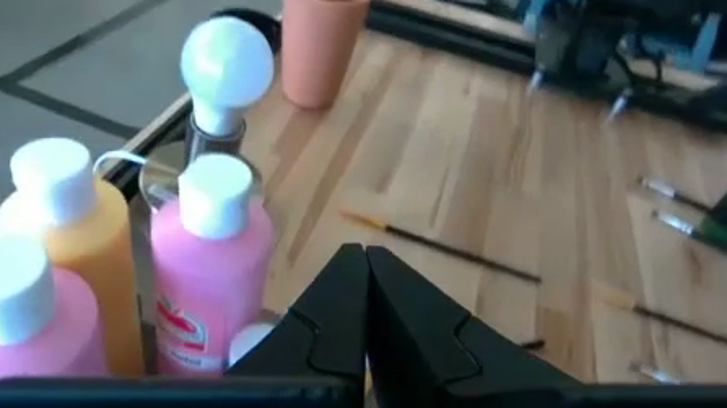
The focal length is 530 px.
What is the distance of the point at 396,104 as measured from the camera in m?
0.592

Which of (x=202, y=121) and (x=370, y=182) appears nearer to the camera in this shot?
(x=202, y=121)

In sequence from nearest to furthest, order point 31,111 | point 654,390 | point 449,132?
1. point 654,390
2. point 449,132
3. point 31,111

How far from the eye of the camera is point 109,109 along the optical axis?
1.846 meters

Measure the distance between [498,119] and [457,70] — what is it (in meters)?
0.112

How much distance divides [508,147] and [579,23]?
0.224 m

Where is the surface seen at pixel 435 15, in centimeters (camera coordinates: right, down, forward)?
(10.4, -27.6, 77.3)

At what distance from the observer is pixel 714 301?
458 mm

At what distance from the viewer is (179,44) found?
2.305m

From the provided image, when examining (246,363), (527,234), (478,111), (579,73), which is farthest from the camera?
(579,73)

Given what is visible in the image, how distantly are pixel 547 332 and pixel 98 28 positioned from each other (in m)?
2.478

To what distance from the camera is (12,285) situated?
143mm

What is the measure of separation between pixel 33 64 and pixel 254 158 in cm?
199.7

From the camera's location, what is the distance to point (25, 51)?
2.023 metres

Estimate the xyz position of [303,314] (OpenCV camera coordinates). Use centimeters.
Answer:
(-0.9, 1.6, 7.4)

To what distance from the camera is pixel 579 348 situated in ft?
1.279

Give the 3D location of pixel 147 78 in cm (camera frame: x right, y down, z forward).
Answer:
(-87.5, -50.6, 204.5)

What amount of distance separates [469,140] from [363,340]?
51.5 centimetres

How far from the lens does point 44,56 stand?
79.96 inches

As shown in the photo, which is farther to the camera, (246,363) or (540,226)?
(540,226)

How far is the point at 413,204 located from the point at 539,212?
121 millimetres

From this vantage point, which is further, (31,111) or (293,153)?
(31,111)

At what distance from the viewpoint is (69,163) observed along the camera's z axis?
0.183 metres
